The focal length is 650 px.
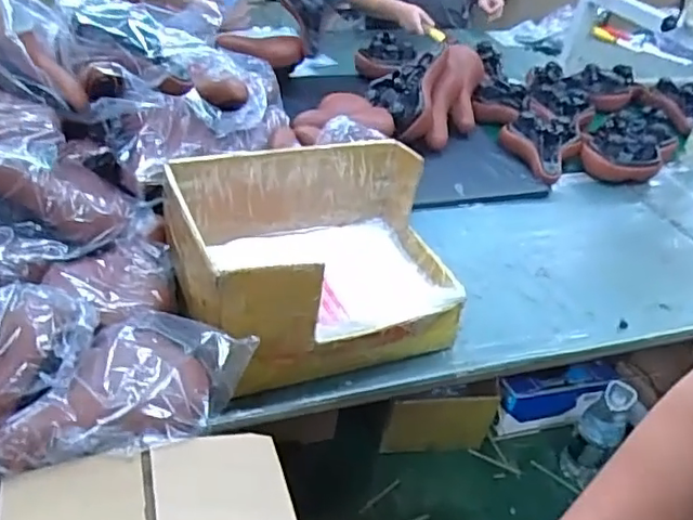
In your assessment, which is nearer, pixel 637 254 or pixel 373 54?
pixel 637 254

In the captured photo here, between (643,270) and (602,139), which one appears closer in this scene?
(643,270)

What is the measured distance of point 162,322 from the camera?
83.0 cm

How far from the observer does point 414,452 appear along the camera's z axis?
1.733m

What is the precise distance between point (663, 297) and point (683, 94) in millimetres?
910

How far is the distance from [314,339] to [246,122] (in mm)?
528

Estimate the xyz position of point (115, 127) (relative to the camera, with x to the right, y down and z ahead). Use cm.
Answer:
(-40.1, -23.0, 110.8)

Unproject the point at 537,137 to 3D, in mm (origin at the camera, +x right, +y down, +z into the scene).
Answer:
(454, -293, 1587)

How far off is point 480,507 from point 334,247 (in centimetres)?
83.5

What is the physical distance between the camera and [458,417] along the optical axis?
1.675 metres

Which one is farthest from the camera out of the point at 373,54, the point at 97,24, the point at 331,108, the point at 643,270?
the point at 373,54

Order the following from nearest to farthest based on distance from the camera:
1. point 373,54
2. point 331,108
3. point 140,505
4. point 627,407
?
1. point 140,505
2. point 331,108
3. point 627,407
4. point 373,54

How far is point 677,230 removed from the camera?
1443mm

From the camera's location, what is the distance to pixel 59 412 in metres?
0.709

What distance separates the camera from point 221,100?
1232 millimetres

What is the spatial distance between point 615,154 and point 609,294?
0.477m

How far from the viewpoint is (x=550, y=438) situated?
1.769m

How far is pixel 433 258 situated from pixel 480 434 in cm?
80.6

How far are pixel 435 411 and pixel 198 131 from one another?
91.6 cm

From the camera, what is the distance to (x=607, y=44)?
2.401 metres

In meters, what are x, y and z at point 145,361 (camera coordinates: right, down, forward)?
(-0.242, 0.122, 0.773)

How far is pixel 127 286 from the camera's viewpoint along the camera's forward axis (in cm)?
91.2

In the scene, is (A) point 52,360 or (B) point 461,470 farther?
(B) point 461,470
